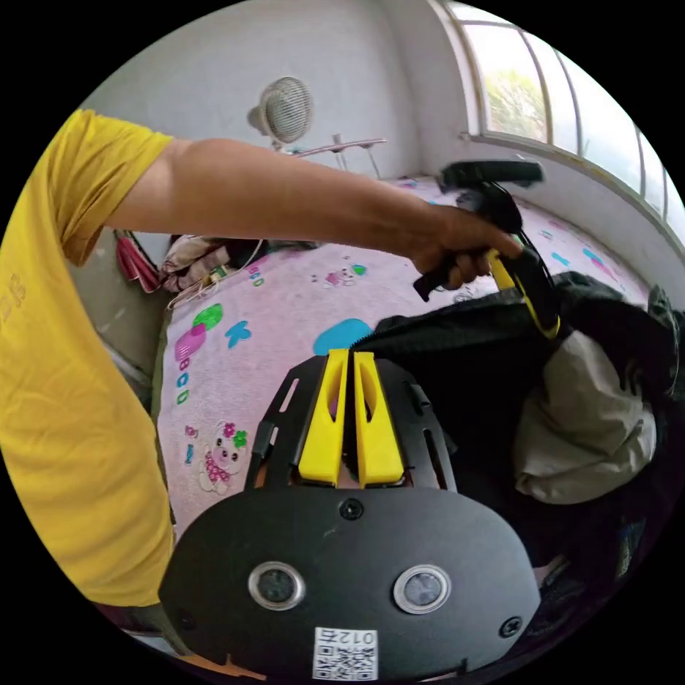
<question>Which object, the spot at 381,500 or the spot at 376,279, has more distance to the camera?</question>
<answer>It's the spot at 376,279.</answer>
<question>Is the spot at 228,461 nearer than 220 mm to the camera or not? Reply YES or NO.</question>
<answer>NO.</answer>
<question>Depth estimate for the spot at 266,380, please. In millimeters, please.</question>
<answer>The spot at 266,380 sits about 394 mm away.</answer>
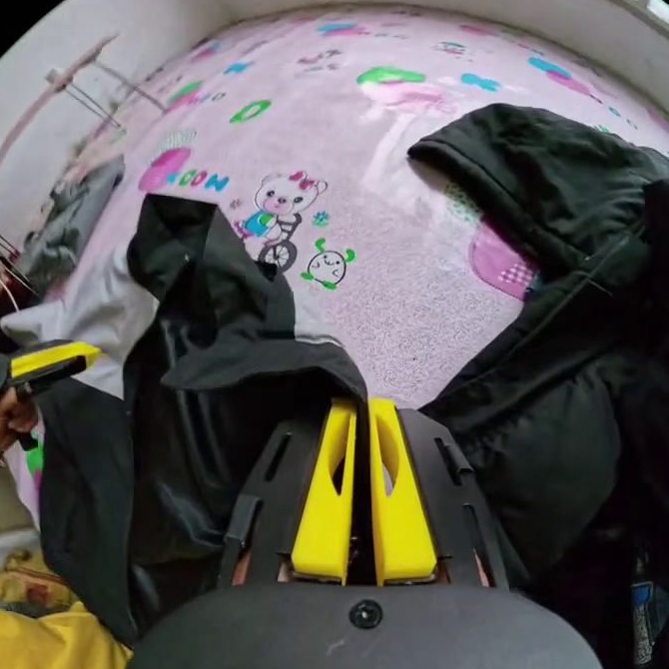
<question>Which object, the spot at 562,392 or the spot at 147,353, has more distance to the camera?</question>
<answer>It's the spot at 147,353.</answer>
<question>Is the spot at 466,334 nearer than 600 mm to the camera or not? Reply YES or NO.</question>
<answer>YES.</answer>
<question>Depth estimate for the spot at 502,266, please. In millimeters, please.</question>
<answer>The spot at 502,266 sits about 305 mm away.</answer>
